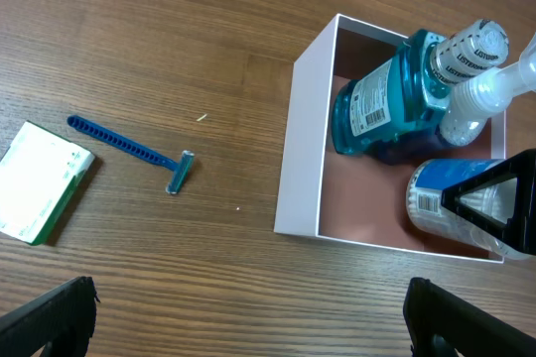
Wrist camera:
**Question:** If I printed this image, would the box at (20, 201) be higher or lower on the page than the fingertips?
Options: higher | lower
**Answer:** higher

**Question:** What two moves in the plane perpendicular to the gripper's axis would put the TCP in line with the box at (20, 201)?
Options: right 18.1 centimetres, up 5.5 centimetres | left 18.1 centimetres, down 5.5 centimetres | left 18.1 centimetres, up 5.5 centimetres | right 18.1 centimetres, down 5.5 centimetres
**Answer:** left 18.1 centimetres, down 5.5 centimetres

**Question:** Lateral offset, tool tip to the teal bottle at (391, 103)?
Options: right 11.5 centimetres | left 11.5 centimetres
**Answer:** right 11.5 centimetres

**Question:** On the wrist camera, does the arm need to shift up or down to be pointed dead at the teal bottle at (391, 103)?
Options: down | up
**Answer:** up

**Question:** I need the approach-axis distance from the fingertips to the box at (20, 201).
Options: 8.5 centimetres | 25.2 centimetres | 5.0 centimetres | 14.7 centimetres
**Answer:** 14.7 centimetres

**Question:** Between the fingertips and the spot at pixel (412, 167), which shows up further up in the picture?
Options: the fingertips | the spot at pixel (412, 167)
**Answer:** the spot at pixel (412, 167)

